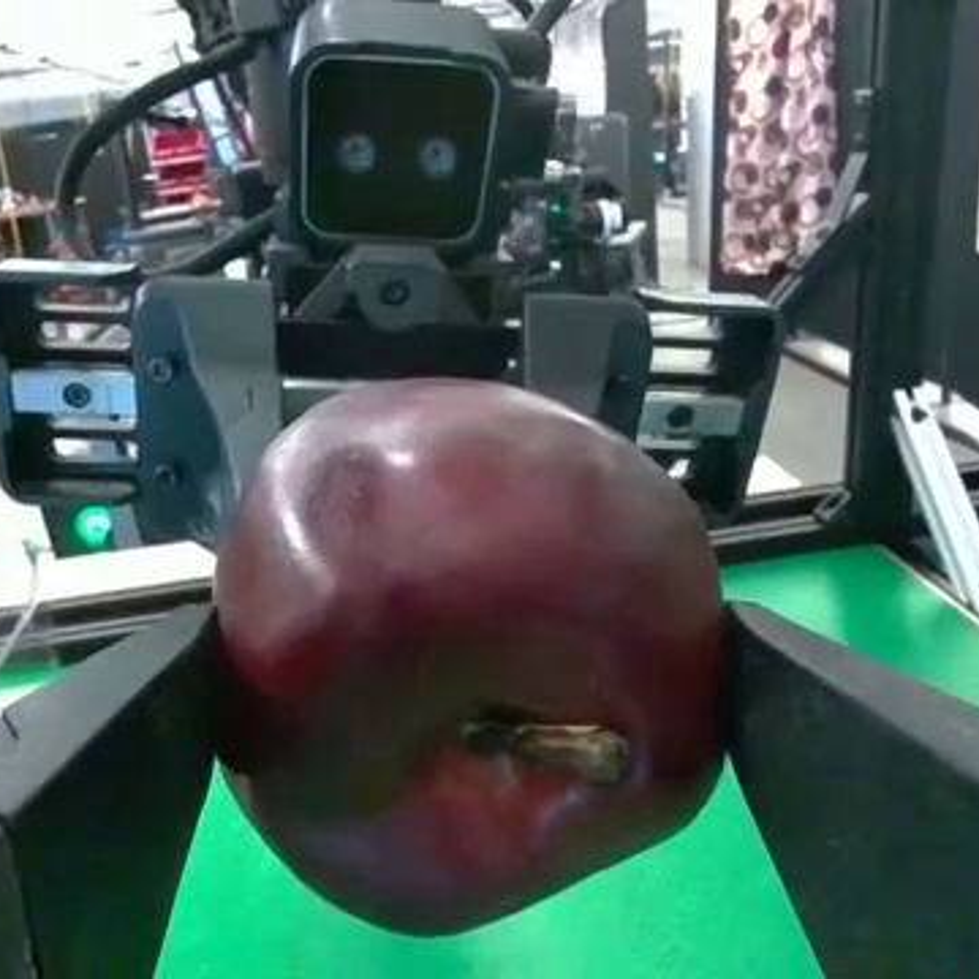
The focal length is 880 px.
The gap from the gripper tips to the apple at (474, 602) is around 26 mm.
